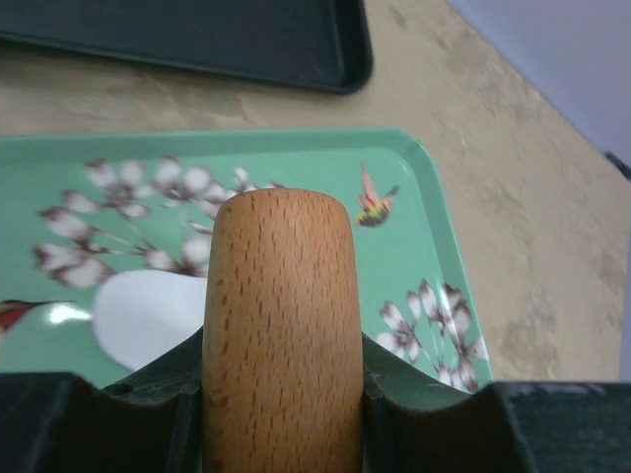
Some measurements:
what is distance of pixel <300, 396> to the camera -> about 81 mm
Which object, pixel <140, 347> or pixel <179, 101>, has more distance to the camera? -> pixel <179, 101>
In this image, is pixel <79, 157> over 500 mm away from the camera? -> no
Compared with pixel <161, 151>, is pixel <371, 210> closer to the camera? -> no
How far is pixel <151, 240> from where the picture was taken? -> about 253 mm
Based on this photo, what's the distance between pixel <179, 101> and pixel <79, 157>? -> about 78 mm
